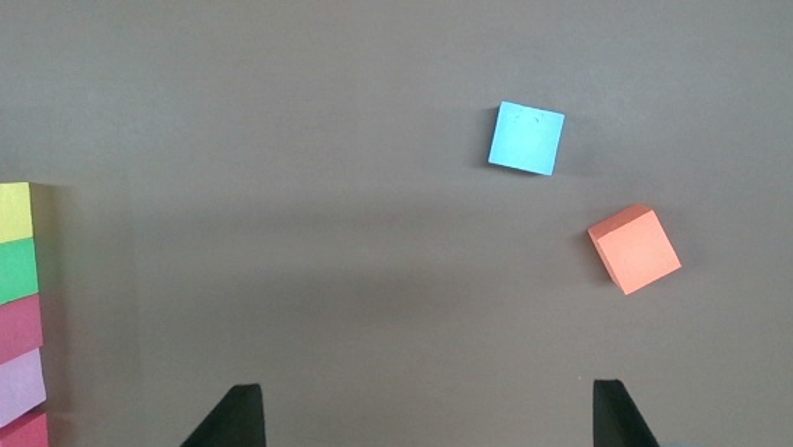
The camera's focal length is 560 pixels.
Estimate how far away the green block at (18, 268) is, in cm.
58.9
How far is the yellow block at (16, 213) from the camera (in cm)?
58.9
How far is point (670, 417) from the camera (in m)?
0.606
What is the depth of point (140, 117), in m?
0.592
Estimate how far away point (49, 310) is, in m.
0.610
